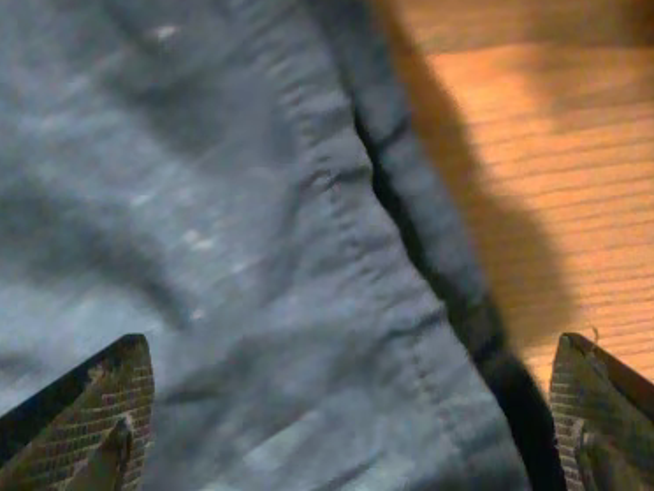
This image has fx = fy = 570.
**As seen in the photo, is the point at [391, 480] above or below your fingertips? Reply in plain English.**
The point at [391, 480] appears below the fingertips in the photo.

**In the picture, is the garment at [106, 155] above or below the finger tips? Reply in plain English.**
The garment at [106, 155] appears above the finger tips in the picture.

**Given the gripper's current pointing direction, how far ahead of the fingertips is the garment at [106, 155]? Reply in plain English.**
Looking down the gripper's axis, the fingertips are behind the garment at [106, 155] by 0.056 metres.

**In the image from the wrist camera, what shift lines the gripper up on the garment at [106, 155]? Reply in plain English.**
Aligning the claw with the garment at [106, 155] in the gripper's own frame takes 0.060 metres left and 0.017 metres up.

